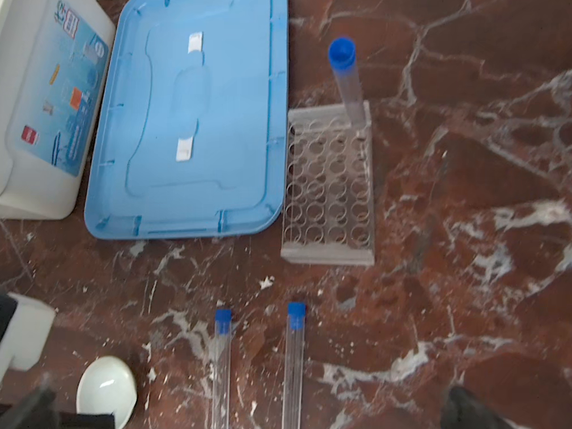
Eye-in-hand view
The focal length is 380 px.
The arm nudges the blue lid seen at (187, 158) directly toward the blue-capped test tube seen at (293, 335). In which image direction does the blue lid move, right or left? Right.
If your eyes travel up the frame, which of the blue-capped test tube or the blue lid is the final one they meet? The blue lid.
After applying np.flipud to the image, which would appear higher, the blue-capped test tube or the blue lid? The blue-capped test tube.
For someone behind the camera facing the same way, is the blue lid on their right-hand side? No.
